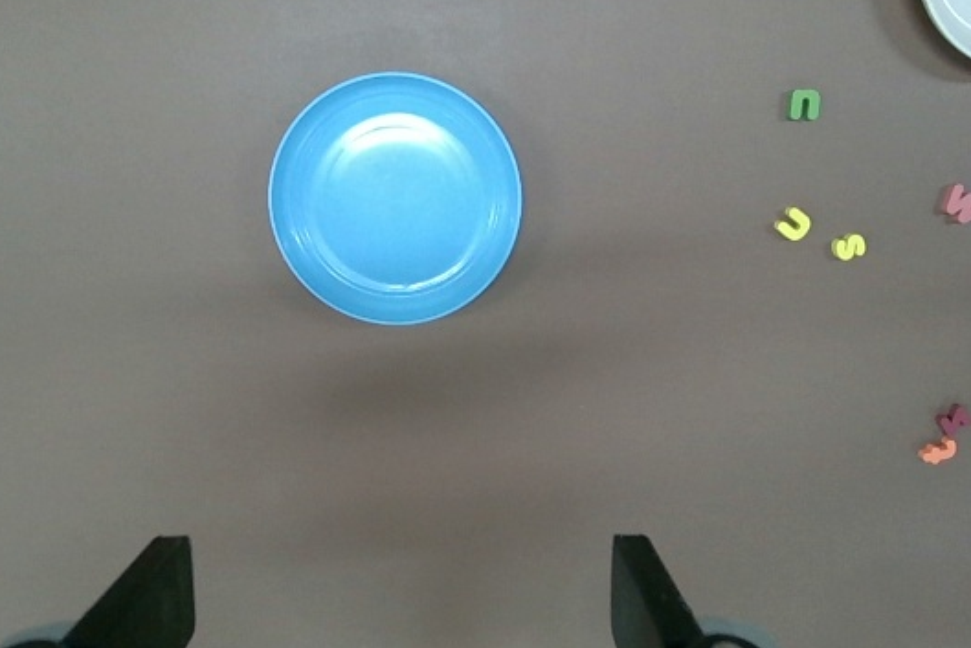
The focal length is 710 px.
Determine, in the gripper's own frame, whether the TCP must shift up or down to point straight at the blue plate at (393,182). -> Up
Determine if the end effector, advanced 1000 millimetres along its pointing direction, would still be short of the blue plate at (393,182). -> No
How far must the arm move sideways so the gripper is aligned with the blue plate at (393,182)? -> Left by 3.6 centimetres
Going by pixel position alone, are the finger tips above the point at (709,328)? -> No
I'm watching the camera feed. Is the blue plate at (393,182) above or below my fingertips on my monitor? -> Above
